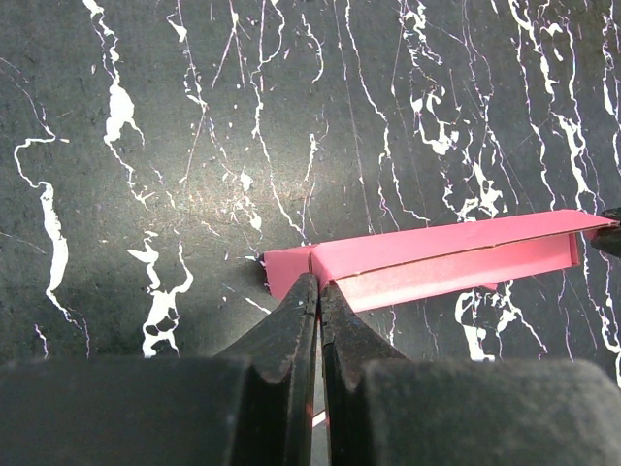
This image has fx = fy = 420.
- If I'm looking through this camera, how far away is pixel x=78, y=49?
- 199 millimeters
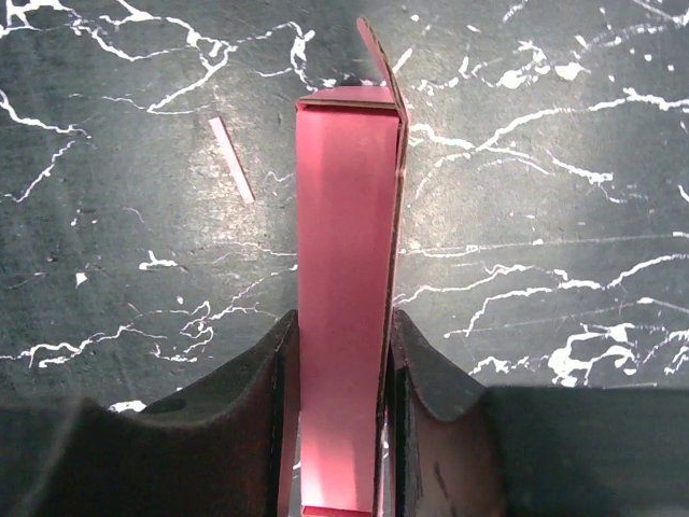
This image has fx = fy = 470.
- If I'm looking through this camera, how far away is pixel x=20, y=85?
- 180 millimeters
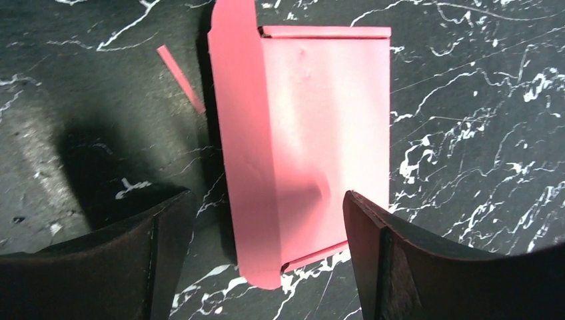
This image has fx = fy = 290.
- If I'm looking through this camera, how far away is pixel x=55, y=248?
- 75 millimeters
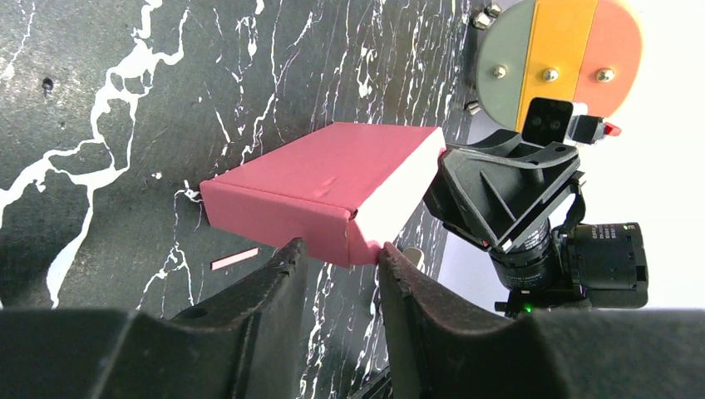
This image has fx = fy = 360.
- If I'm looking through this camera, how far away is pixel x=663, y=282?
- 640 millimeters
